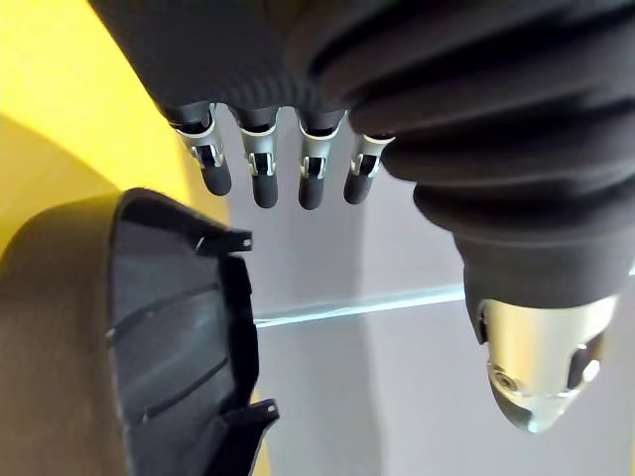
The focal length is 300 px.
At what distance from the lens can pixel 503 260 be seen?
0.110 m

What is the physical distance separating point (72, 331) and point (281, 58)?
96mm

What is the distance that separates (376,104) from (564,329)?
132 mm

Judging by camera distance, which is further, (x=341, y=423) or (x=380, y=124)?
(x=341, y=423)

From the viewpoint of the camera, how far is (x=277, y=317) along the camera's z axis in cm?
75.9

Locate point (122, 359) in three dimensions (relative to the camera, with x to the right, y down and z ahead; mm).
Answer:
(-87, 48, 131)

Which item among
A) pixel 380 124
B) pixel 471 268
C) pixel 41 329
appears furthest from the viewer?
pixel 471 268

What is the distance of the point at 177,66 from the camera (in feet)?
0.220

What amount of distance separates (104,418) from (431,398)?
85.4 cm

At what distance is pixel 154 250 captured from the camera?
0.555 feet

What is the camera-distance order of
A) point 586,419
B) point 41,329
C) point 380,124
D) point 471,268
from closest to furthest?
point 380,124
point 41,329
point 471,268
point 586,419

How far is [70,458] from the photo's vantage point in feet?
0.283

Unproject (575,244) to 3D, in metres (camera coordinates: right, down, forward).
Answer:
(0.072, -0.001, 0.084)

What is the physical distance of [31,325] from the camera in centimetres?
9.0

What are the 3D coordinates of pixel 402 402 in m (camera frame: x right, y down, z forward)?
(0.208, 0.405, 0.788)

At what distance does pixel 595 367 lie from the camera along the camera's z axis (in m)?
0.151

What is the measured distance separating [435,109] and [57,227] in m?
0.125

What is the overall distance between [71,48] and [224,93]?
141 mm

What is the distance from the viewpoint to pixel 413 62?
0.054 meters

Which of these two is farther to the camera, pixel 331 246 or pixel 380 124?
pixel 331 246

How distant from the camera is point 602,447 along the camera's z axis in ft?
2.106

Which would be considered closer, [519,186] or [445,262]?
[519,186]

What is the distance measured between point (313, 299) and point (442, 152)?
27.98 inches
